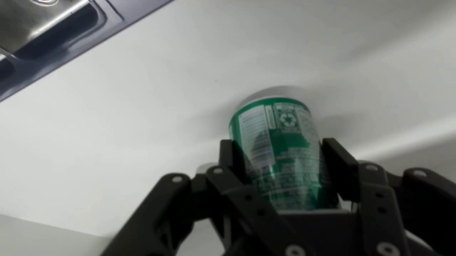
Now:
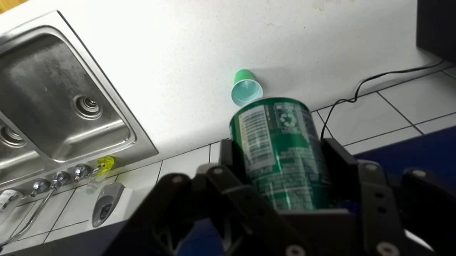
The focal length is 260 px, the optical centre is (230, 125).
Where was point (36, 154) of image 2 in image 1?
[3, 58]
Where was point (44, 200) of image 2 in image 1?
hidden
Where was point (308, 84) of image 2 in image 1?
out of view
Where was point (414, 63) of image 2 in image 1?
out of view
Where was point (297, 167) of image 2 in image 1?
moved
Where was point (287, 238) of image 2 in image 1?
on the gripper
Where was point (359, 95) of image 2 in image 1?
out of view
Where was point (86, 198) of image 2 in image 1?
hidden
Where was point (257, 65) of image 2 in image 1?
out of view
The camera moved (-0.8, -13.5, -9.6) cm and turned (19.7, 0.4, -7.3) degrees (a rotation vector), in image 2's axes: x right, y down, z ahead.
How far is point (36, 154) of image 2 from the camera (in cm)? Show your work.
Match in image 1: (3, 58)
Lens distortion: small
Without the rotation = (3, 58) rotated by (-19.7, -0.4, 7.3) degrees = (15, 121)
Shift in y = 121 - 154 = -33 px
Pixels from centre = 121 - 125 = -4 px
Depth = (focal length * move down - pixels from centre * move ahead) / shift = (260 * (-13.5) - (-4) * (-9.6)) / (-33) = (-3510 - 38.4) / (-33) = -3548.4 / (-33) = 107.5 cm
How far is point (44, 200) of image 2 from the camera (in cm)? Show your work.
Match in image 1: hidden, so can't triangulate
Depth by eye: about 103.3 cm
